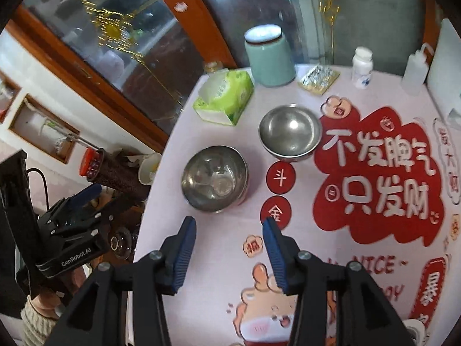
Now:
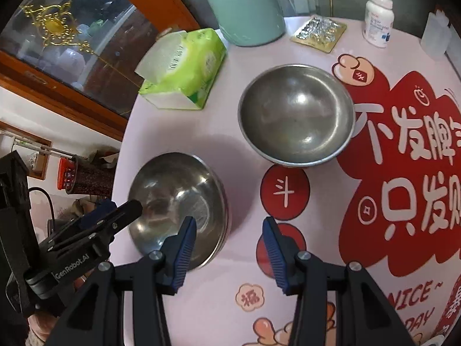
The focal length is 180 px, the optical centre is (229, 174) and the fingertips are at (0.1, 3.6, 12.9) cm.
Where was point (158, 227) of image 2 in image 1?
[201, 189]
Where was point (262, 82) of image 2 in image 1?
[273, 114]
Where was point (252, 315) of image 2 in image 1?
[253, 260]
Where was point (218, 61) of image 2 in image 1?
[248, 94]
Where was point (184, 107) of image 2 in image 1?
[223, 123]
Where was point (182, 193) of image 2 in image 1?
[220, 170]
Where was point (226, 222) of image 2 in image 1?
[243, 191]
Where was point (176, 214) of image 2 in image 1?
[214, 182]
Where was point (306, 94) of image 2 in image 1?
[296, 123]
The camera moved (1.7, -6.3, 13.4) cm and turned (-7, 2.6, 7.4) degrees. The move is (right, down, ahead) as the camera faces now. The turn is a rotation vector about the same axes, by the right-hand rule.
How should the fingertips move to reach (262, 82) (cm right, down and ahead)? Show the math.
Same point in image 1: (273, 114)
Lens distortion: too large to triangulate
Depth by eye ≈ 16.4 cm
Right of the camera ≈ 3.4 cm
Down from the camera ≈ -9.3 cm
Offset = (right, down, depth) - fingertips = (3.4, -9.3, 16.4) - (0.1, 3.6, 12.9) = (3.3, -12.9, 3.5) cm
Is that point where the fingertips would close? no
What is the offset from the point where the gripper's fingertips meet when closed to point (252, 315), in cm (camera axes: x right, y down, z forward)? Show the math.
Same point in image 1: (253, 260)
Lens distortion: too large to triangulate
Depth by eye ≈ 16.8 cm
Right of the camera ≈ 2.8 cm
Down from the camera ≈ 17.3 cm
Offset = (right, down, depth) - fingertips = (2.8, 17.3, 16.8) - (0.1, 3.6, 12.9) = (2.7, 13.7, 3.9) cm
Is that point where the fingertips would close? no
